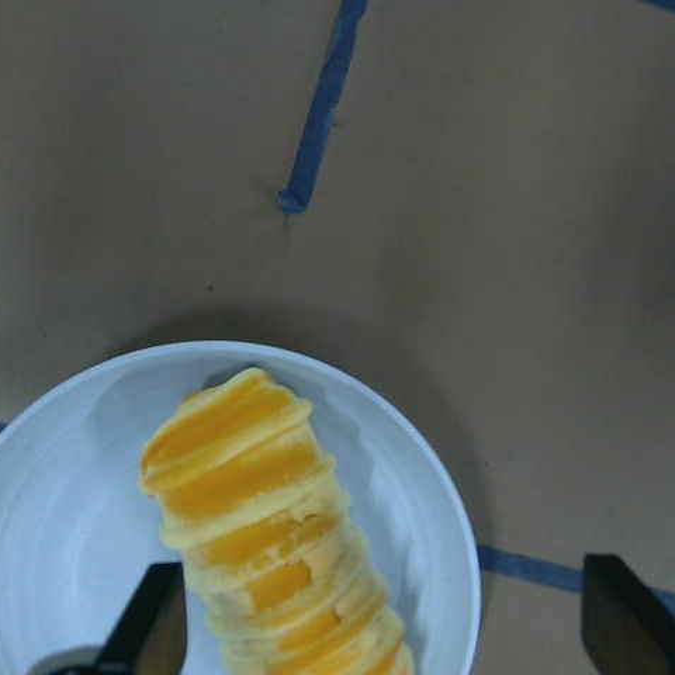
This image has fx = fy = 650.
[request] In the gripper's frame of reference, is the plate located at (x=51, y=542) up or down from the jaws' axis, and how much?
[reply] 2.9 cm down
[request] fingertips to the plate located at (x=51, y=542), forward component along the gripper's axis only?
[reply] 9.1 cm
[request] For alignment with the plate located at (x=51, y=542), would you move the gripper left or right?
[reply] left
